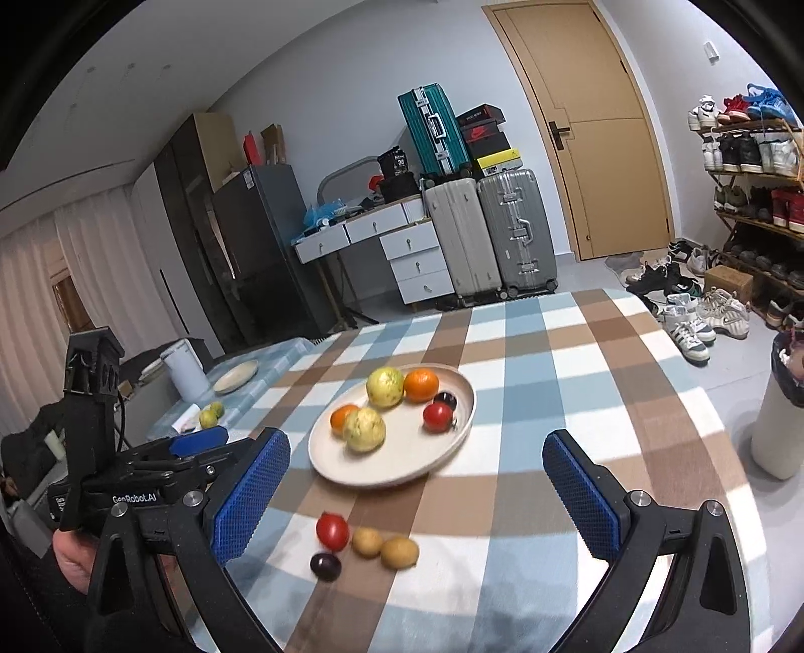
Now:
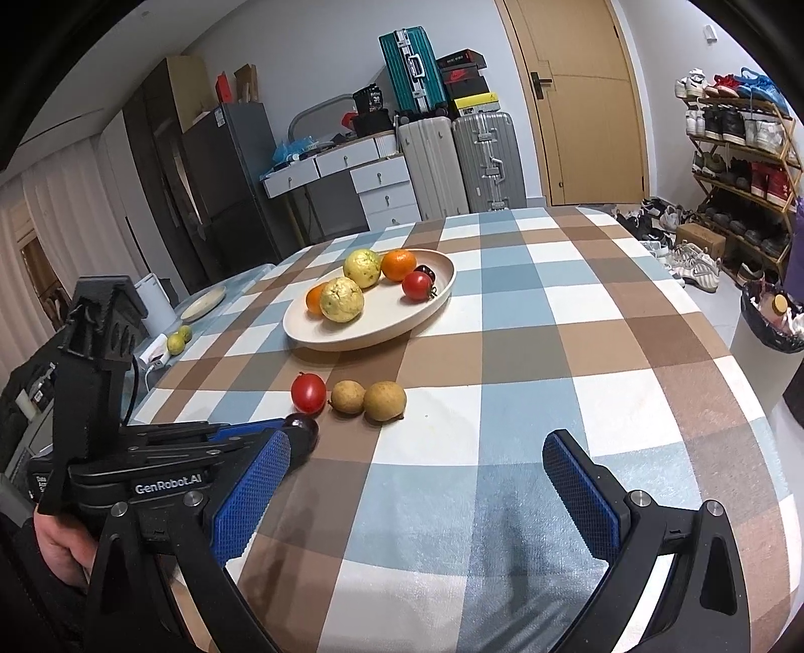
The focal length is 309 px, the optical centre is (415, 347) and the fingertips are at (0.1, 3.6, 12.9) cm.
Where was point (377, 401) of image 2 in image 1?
[391, 556]
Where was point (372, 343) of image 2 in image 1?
[391, 485]
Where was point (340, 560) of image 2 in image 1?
out of view
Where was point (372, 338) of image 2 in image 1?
[391, 482]
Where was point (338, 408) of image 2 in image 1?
[358, 551]
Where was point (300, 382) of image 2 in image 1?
[324, 521]
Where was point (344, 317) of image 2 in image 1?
[366, 447]
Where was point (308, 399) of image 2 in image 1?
[332, 537]
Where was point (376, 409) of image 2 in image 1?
[391, 561]
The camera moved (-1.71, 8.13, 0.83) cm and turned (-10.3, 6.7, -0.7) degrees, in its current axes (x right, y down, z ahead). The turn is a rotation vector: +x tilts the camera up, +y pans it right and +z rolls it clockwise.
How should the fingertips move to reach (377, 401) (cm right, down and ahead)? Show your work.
In image 1: (391, 556)
Lens distortion: too large to triangulate
Depth by eye ≈ 20.3 cm
Right of the camera = (x − centre x) × depth ÷ focal length = (377 − 415) × 20.3 ÷ 309 = -2.5 cm
Down from the camera = (y − centre y) × depth ÷ focal length = (401 − 347) × 20.3 ÷ 309 = 3.5 cm
Offset = (right, down, depth) − fingertips = (-2.5, 3.5, 20.3) − (0.1, 3.6, 12.9) = (-2.6, -0.1, 7.4) cm
Would closing now pinch that exact spot? no
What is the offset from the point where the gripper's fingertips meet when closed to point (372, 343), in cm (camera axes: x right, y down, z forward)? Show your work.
In image 1: (391, 485)
Lens distortion: too large to triangulate
Depth by eye ≈ 27.1 cm
Right of the camera = (x − centre x) × depth ÷ focal length = (372 − 415) × 27.1 ÷ 309 = -3.8 cm
Down from the camera = (y − centre y) × depth ÷ focal length = (343 − 347) × 27.1 ÷ 309 = -0.4 cm
Offset = (right, down, depth) − fingertips = (-3.8, -0.4, 27.1) − (0.1, 3.6, 12.9) = (-3.9, -4.0, 14.2) cm
Would closing now pinch that exact spot? no
